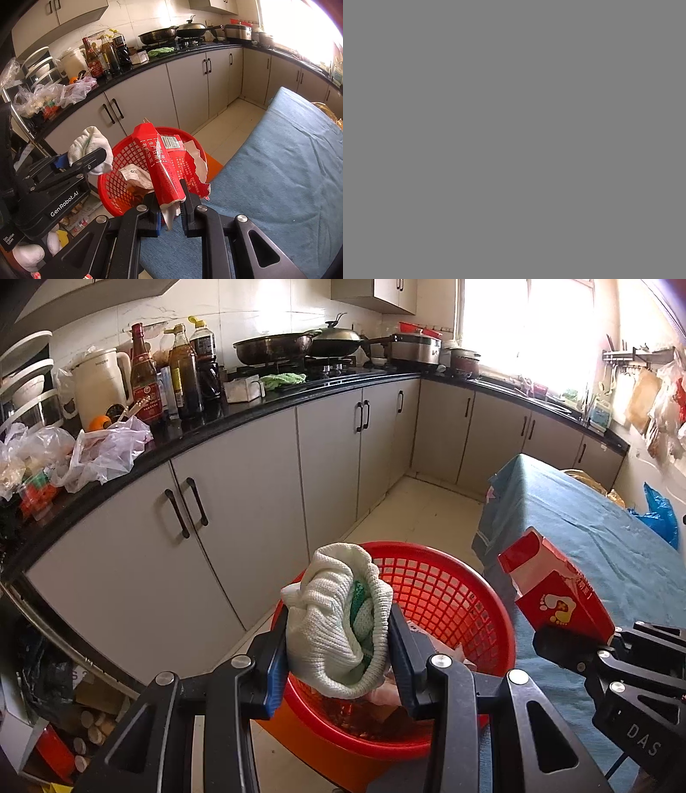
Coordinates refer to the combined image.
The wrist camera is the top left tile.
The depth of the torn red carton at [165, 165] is 4in.
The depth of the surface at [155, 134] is 4in.
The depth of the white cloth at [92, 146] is 6in.
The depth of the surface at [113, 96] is 23in.
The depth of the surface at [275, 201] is 6in.
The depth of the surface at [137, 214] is 3in.
